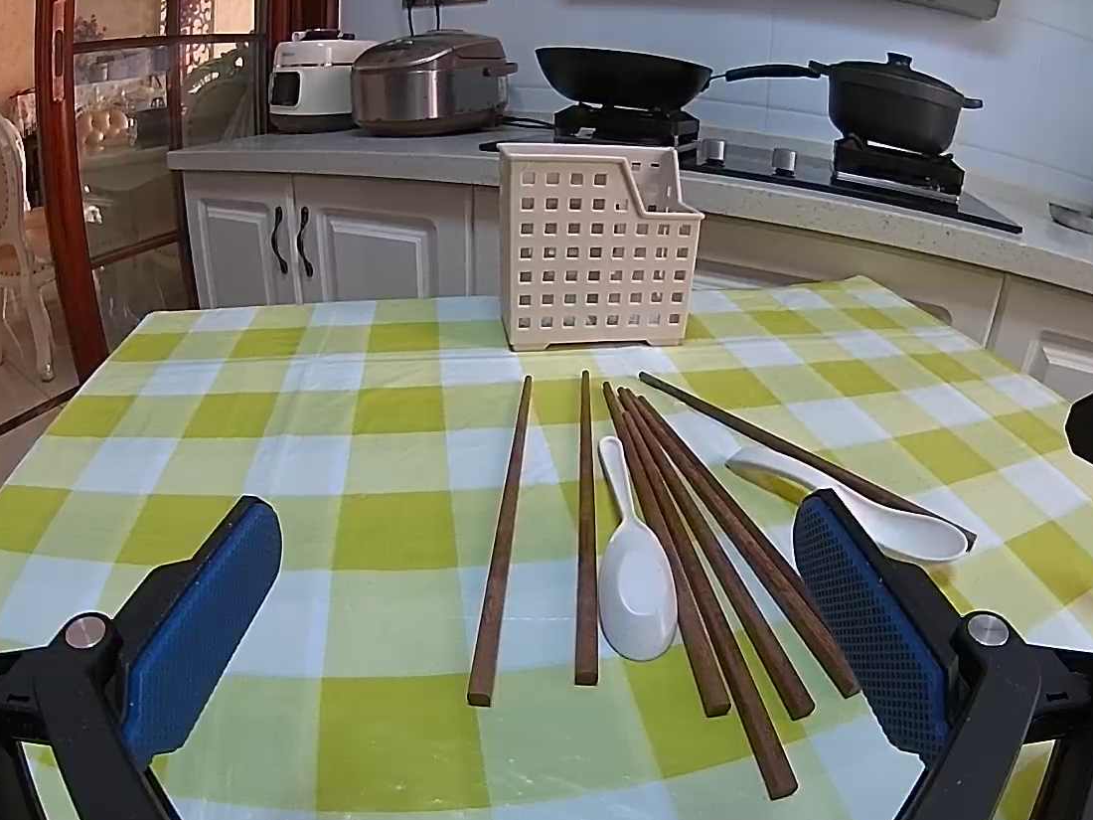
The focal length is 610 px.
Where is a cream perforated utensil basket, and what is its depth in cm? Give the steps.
Position in the image: (595, 261)
Edge pixels: (500, 247), (698, 247)
Size in the image = 698 − 500 = 198 px
Real size ≈ 14.8 cm
Depth = focal length × real size ÷ size in the image = 610 × 14.8 ÷ 198 = 45.6 cm
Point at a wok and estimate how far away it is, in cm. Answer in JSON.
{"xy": [625, 78], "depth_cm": 89.6}
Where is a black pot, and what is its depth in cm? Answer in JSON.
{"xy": [893, 102], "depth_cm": 74.6}
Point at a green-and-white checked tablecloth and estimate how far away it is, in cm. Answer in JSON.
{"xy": [357, 470], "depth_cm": 31.5}
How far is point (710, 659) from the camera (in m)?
0.203
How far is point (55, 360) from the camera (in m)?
1.751
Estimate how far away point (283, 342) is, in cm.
46.4
